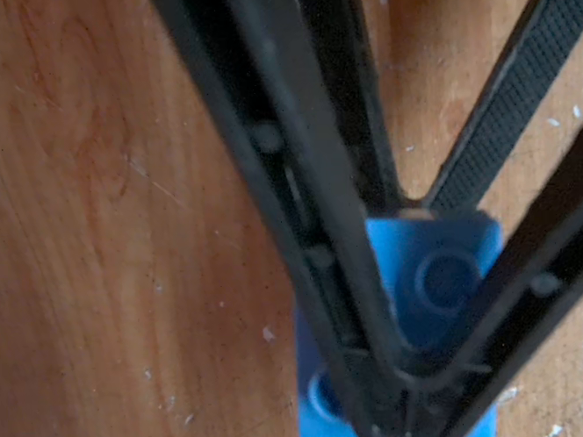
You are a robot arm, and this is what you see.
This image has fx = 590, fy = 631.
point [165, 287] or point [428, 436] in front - Point [428, 436]
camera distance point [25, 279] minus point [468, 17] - 3.4 cm
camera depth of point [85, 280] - 18.4 cm
